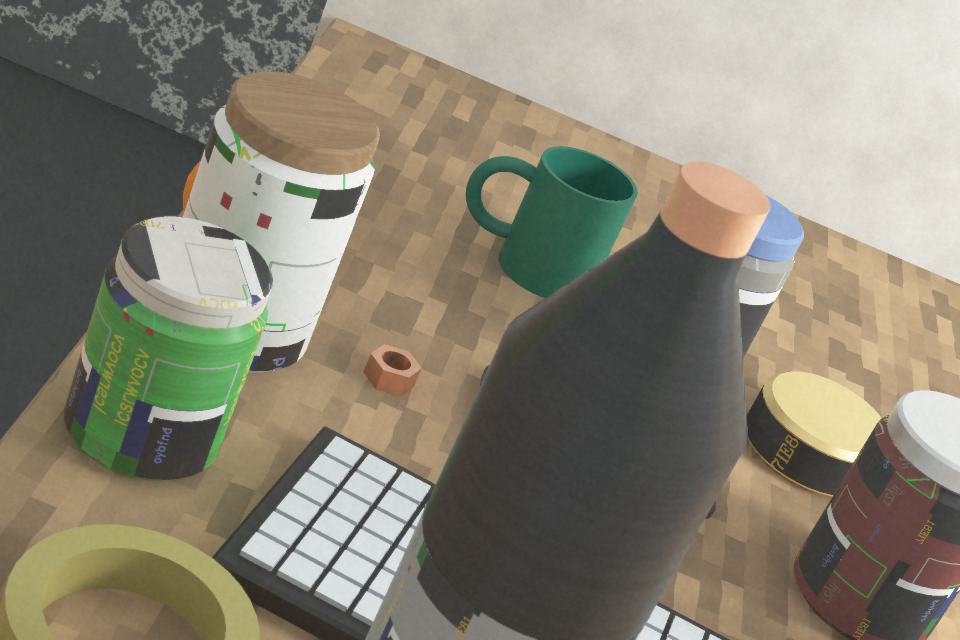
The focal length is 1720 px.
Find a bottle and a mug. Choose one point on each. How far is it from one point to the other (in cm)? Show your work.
Bottle: pixel (592, 440), depth ≈ 53.0 cm
Mug: pixel (556, 215), depth ≈ 106.4 cm
Gap in the image plane ≈ 10.3 cm
Depth gap = 106.4 - 53.0 = 53.4 cm
Distance = sqrt(gap in the image plane^2 + depth gap^2) = sqrt(10.3^2 + 53.4^2) = 54.4 cm
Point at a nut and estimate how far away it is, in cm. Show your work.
Position in the image: (392, 370)
Edge pixels: (368, 360), (416, 380)
Apparent size = sqrt((416 - 368)^2 + (380 - 360)^2) = 52 px
True size ≈ 2.9 cm
Distance from the camera = focal length * true size / apparent size = 1720 * 2.9 / 52 = 95.9 cm
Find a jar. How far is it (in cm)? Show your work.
Position in the image: (168, 348)
Edge pixels: (131, 476), (208, 223)
Apparent size = sqrt((208 - 131)^2 + (476 - 223)^2) = 264 px
True size ≈ 12.3 cm
Distance from the camera = focal length * true size / apparent size = 1720 * 12.3 / 264 = 80.1 cm
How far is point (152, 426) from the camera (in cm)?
78.1
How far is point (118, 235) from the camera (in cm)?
248.9
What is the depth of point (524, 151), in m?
1.26
